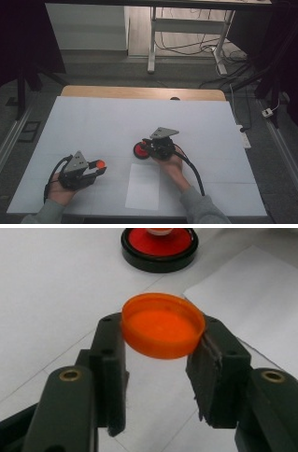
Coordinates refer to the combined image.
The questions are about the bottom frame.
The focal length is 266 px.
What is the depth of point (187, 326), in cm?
10.5
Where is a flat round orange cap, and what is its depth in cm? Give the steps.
Location: (163, 326)
Opposite edges: (121, 326), (205, 326)
Apparent span = 205 - 121 = 84 px
Real span ≈ 3.2 cm
Distance from the camera = focal length * real span / apparent span = 266 * 3.2 / 84 = 10.1 cm
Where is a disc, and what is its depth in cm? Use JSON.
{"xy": [159, 243], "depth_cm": 23.2}
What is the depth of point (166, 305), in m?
0.110
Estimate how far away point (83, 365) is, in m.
0.089
